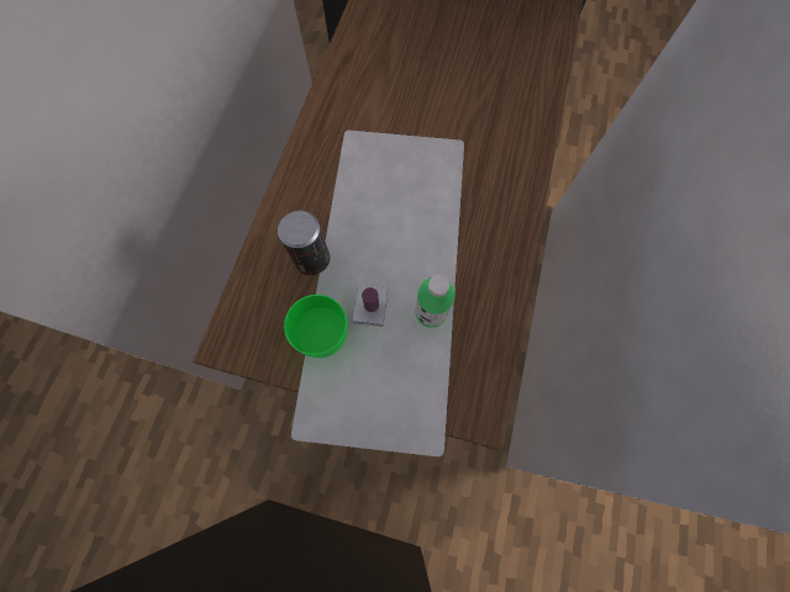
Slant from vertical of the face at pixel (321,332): 90°
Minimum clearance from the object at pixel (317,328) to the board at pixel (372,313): 9 mm
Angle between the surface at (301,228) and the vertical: 90°
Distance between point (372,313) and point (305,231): 179 mm
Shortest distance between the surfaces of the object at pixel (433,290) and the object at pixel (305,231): 176 mm
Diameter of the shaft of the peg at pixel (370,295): 26 mm
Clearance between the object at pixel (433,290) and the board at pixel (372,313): 52 mm
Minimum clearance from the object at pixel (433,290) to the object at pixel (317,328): 116 mm
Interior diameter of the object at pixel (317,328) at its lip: 96 mm
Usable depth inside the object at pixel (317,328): 50 mm
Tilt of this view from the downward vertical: 19°
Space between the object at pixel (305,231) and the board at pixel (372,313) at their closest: 69 mm
